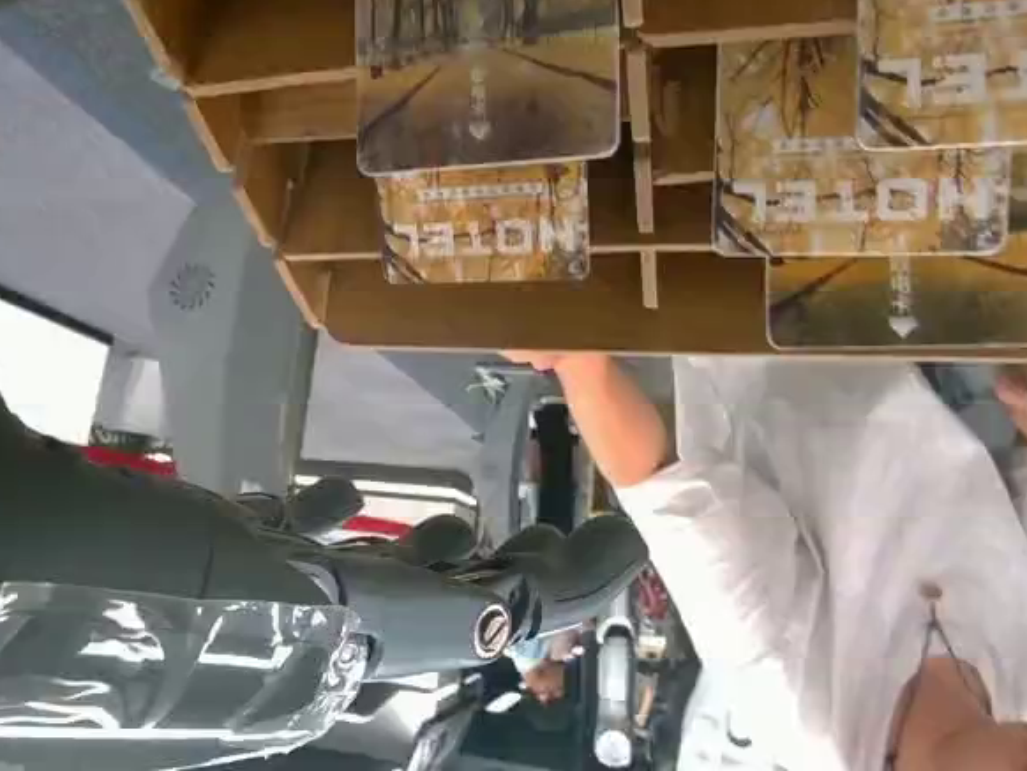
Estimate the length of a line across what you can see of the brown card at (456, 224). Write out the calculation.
True size ≈ 5.0 cm
Endpoints: (385, 227), (586, 220)
Size in pixels = sqrt((586 - 385)^2 + (227 - 220)^2) = 201 px
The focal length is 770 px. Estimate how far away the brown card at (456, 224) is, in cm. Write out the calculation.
Depth = focal length * true size / size in pixels = 770 * 5.0 / 201 = 19.2 cm
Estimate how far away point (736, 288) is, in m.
0.202
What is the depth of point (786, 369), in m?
0.893
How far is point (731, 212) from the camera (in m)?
0.161
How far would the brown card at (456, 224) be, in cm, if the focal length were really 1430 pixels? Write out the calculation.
Depth = focal length * true size / size in pixels = 1430 * 5.0 / 201 = 35.6 cm
